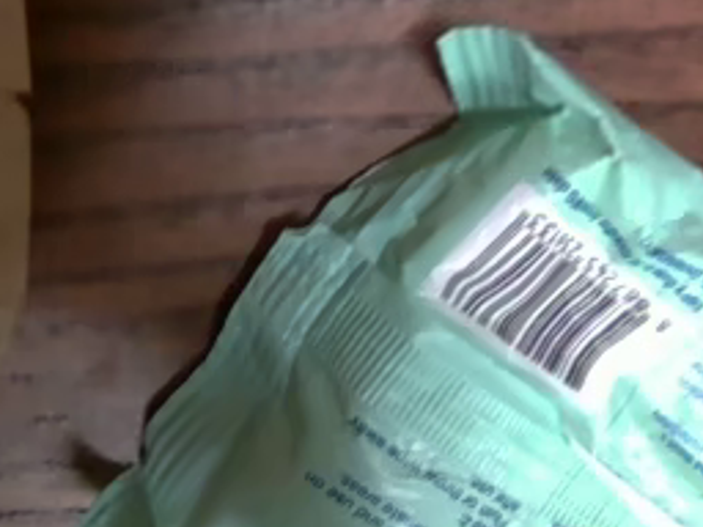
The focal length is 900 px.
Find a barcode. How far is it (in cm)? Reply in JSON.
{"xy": [536, 289], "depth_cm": 9.6}
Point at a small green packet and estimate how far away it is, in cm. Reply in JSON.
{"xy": [531, 446], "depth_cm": 10.1}
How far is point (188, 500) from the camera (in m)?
0.10
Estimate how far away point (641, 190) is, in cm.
9.5
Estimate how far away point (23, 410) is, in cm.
10.5
